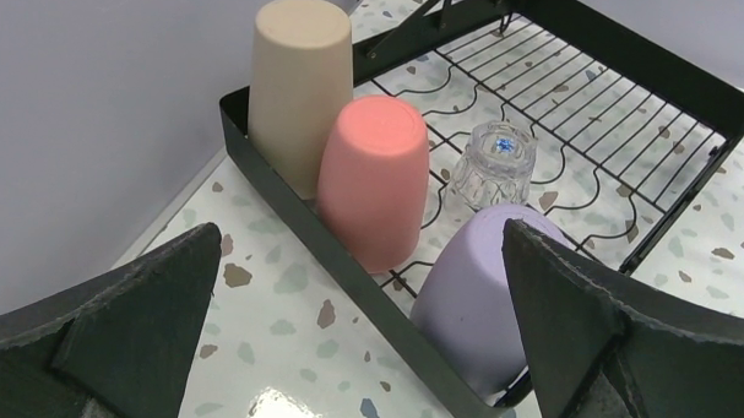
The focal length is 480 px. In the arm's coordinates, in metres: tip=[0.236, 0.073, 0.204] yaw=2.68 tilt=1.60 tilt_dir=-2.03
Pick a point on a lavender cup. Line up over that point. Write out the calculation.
Lavender cup: pixel (463, 313)
Going straight down, the gripper lands at: (343, 411)
Offset right in the image ≈ 0.055 m
Offset up in the image ≈ 0.019 m
Image right, in the arm's axes = (cos(yaw), sin(yaw)) = (cos(2.68), sin(2.68)) = (-0.895, 0.445)
Image up, in the arm's axes = (-sin(yaw), cos(yaw)) = (-0.445, -0.895)
Move = offset right × image right + offset up × image up = 0.055 × (-0.895, 0.445) + 0.019 × (-0.445, -0.895) = (-0.058, 0.007) m
Target = tip + move = (0.236, 0.073) + (-0.058, 0.007) = (0.178, 0.080) m
Distance to move = √((-0.058)² + 0.007²) = 0.058 m
Lined up to begin with (within 0.02 m)? 0.058 ≥ 0.02, so no
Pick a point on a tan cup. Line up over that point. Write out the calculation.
Tan cup: pixel (300, 65)
Going straight down, the gripper lands at: (343, 411)
Offset right in the image ≈ -0.039 m
Offset up in the image ≈ 0.149 m
Image right, in the arm's axes = (cos(yaw), sin(yaw)) = (cos(2.68), sin(2.68)) = (-0.895, 0.445)
Image up, in the arm's axes = (-sin(yaw), cos(yaw)) = (-0.445, -0.895)
Move = offset right × image right + offset up × image up = -0.039 × (-0.895, 0.445) + 0.149 × (-0.445, -0.895) = (-0.031, -0.151) m
Target = tip + move = (0.236, 0.073) + (-0.031, -0.151) = (0.205, -0.078) m
Distance to move = √((-0.031)² + (-0.151)²) = 0.154 m
Lined up to begin with (within 0.02 m)? 0.154 ≥ 0.02, so no
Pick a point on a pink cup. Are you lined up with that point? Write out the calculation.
Pink cup: pixel (374, 173)
Going straight down, the gripper lands at: (343, 411)
Offset right in the image ≈ 0.008 m
Offset up in the image ≈ 0.093 m
Image right, in the arm's axes = (cos(yaw), sin(yaw)) = (cos(2.68), sin(2.68)) = (-0.895, 0.445)
Image up, in the arm's axes = (-sin(yaw), cos(yaw)) = (-0.445, -0.895)
Move = offset right × image right + offset up × image up = 0.008 × (-0.895, 0.445) + 0.093 × (-0.445, -0.895) = (-0.049, -0.080) m
Target = tip + move = (0.236, 0.073) + (-0.049, -0.080) = (0.187, -0.007) m
Distance to move = √((-0.049)² + (-0.080)²) = 0.094 m
Lined up (within 0.02 m)? 0.094 ≥ 0.02, so no
